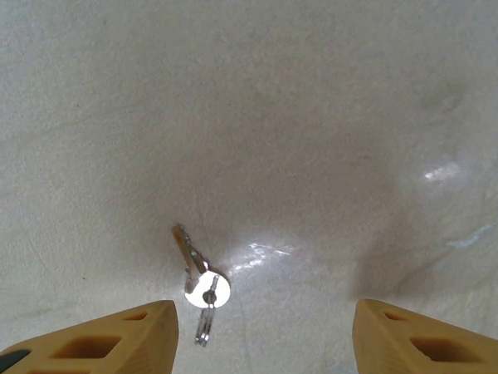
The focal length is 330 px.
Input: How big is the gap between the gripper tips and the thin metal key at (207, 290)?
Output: Approximately 2.1 cm.
